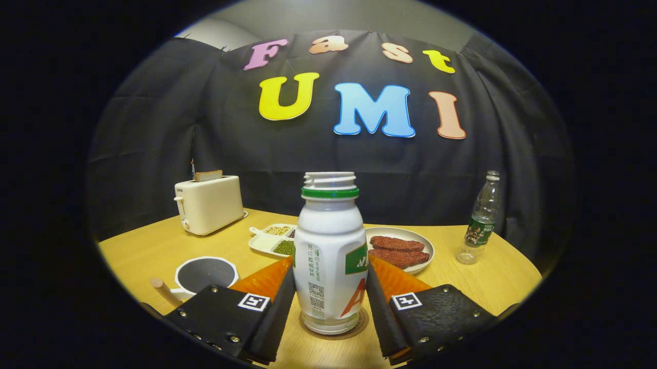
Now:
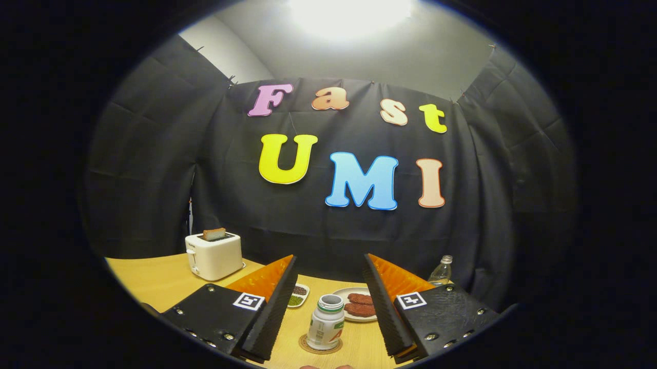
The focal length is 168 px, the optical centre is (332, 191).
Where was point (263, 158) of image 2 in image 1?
[262, 99]
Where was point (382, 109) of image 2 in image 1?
[384, 50]
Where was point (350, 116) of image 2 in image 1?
[351, 55]
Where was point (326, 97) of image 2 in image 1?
[324, 43]
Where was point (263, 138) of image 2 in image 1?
[261, 83]
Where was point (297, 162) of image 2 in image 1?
[300, 97]
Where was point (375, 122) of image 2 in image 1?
[379, 60]
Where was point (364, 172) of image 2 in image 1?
[374, 99]
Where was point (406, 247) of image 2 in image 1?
[430, 183]
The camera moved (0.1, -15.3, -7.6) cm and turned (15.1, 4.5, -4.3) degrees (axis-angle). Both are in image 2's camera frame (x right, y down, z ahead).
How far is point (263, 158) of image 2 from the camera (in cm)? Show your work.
Same point in image 1: (262, 99)
Lens distortion: too large to triangulate
Estimated depth ≈ 83.0 cm
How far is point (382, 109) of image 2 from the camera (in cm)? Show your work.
Same point in image 1: (384, 50)
Lens distortion: too large to triangulate
Estimated depth ≈ 82.2 cm
